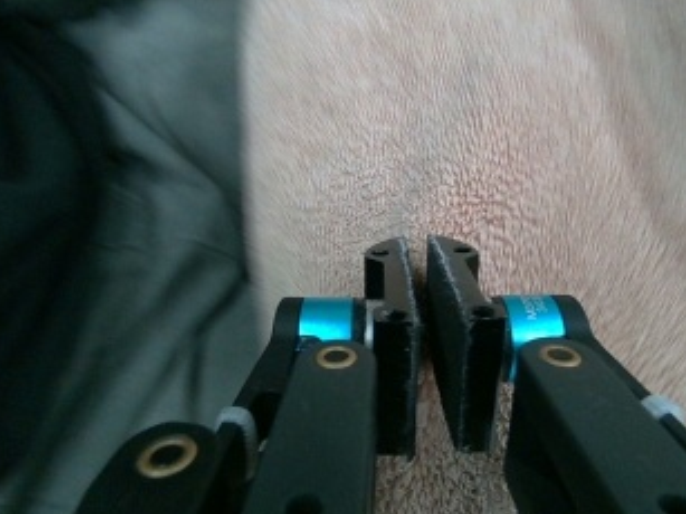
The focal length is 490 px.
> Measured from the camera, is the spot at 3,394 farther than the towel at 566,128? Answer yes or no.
Yes.
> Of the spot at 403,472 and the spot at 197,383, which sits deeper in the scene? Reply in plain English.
The spot at 197,383 is further away.
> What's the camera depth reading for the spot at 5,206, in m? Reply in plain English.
I'd say 0.203 meters.
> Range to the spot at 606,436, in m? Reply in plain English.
Estimated at 0.053 meters.
